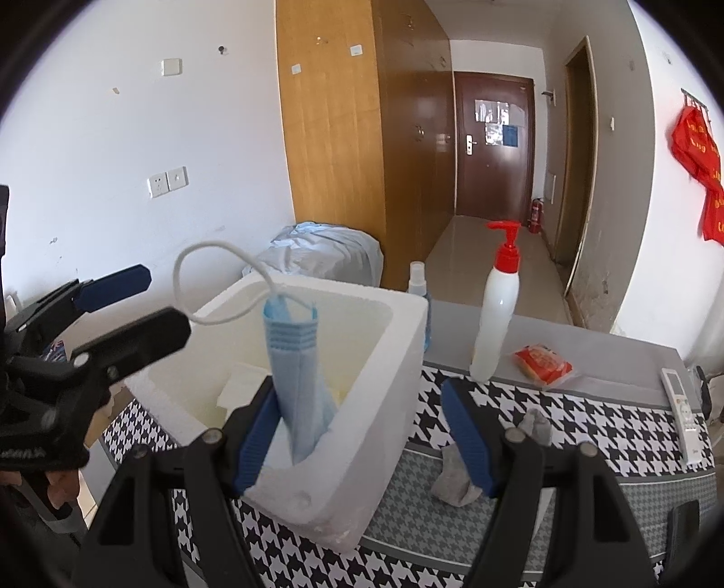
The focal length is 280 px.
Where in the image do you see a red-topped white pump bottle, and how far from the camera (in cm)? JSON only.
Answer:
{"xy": [496, 317], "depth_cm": 27.0}

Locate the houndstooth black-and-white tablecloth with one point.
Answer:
[588,434]

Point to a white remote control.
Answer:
(681,410)

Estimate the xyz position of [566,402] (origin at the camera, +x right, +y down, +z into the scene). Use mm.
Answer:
(262, 122, 270)

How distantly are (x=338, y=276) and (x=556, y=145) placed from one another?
273.3 centimetres

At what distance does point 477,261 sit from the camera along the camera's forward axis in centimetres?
229.6

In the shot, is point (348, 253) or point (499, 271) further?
point (348, 253)

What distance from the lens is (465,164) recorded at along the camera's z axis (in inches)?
120.35

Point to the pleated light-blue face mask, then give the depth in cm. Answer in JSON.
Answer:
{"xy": [297, 362], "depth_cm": 9.8}

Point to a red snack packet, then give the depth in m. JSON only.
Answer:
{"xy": [543, 360], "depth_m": 0.308}

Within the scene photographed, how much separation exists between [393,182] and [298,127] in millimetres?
610

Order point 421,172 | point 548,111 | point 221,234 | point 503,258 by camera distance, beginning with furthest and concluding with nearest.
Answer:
point 548,111, point 421,172, point 221,234, point 503,258

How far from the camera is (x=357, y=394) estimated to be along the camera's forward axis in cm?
13.5

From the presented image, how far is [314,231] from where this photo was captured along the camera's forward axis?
57.39 inches

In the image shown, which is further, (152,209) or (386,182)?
(386,182)

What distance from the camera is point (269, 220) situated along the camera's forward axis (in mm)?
1398

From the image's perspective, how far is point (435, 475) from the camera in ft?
0.759

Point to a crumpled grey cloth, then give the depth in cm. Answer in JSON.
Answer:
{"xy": [455, 475], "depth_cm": 21.2}

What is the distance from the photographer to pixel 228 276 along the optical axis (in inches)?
48.53

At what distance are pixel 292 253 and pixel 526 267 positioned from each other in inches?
78.76

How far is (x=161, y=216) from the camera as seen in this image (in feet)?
2.731

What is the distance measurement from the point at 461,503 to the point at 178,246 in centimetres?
121.5

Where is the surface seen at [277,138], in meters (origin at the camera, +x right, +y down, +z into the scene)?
(-0.464, -0.926, 1.262)
